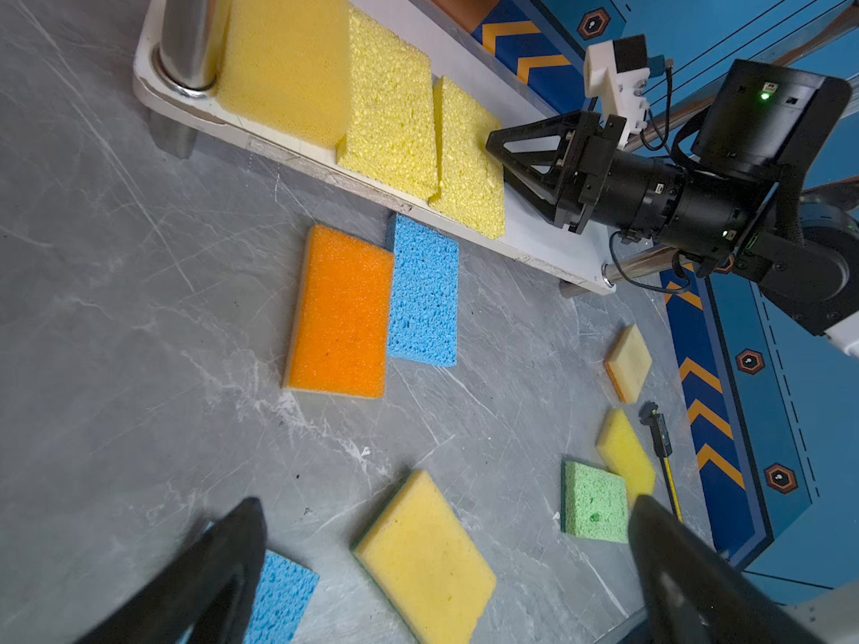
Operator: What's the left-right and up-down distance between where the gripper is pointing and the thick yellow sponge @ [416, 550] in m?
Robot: left: 0.022, then down: 0.184
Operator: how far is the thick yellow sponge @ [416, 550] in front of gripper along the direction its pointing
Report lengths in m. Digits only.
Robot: 0.107
